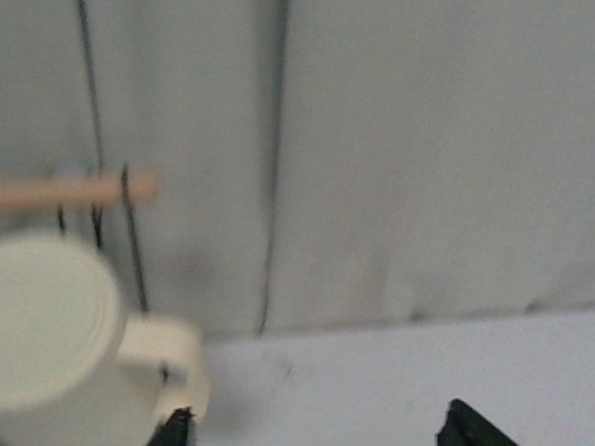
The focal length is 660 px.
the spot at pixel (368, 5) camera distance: 31.5 centimeters
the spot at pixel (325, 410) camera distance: 40.8 centimeters
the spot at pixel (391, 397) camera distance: 42.1 centimeters
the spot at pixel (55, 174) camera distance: 32.0 centimeters
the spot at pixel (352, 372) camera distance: 43.9 centimeters
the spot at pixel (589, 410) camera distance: 42.0 centimeters
